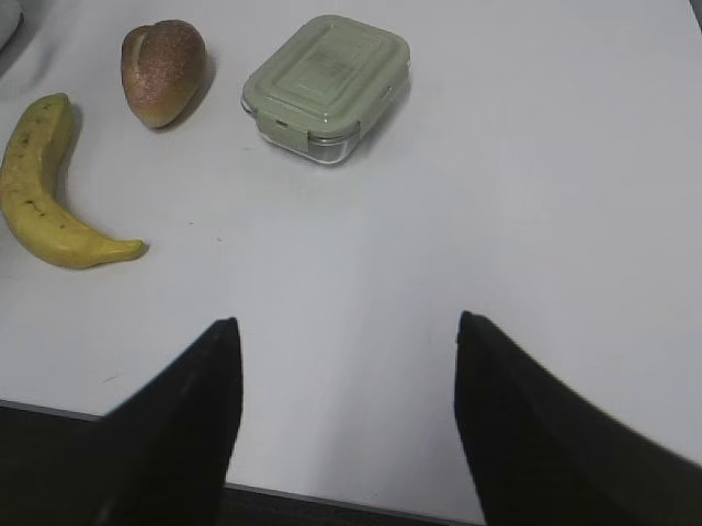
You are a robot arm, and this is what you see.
Operator: I want the one farther from the camera, the banana or the bread.
Robot: the bread
Operator: Not the length, the width: how wide is the bread?
Robot: 67 mm
